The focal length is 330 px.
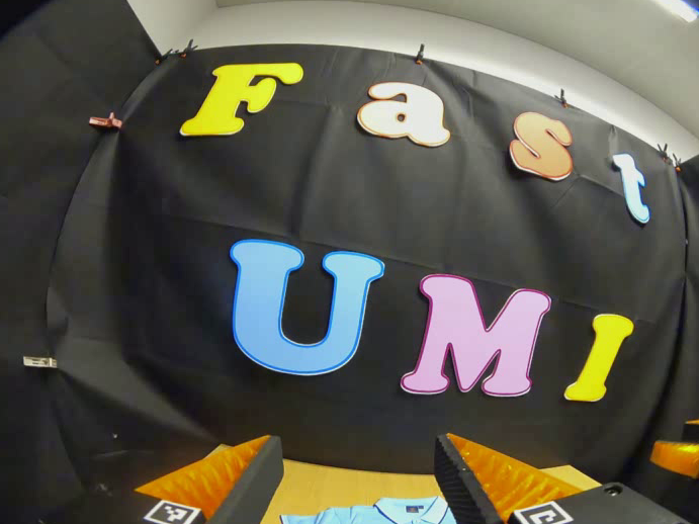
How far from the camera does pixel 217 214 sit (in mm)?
686

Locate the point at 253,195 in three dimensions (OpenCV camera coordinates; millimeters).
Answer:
(-216, -173, 696)

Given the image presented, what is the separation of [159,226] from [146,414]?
54.6cm

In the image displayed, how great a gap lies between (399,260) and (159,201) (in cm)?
60.0

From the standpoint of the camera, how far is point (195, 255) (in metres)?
0.676

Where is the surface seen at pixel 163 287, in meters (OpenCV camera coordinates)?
(-0.445, 0.058, 0.679)

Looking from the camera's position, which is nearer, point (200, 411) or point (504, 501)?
point (504, 501)

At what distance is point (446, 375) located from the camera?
0.667m

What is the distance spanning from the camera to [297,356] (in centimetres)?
66.5

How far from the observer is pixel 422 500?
1.765ft

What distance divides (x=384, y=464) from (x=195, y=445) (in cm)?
52.2

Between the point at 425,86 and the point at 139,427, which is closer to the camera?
the point at 139,427

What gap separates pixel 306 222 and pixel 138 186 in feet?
1.577

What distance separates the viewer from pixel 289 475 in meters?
0.615

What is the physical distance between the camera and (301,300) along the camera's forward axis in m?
0.670

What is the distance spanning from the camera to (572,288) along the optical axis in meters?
0.664

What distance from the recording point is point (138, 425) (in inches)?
23.99

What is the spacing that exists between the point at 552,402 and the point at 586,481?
367 mm

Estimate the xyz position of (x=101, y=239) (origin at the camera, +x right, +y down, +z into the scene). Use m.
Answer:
(-0.663, -0.091, 0.680)

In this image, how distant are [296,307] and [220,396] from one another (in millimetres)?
334

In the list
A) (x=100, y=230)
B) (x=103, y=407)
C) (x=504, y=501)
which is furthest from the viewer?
(x=100, y=230)

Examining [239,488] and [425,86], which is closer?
[239,488]

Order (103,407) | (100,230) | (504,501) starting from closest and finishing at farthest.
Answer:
(504,501)
(103,407)
(100,230)
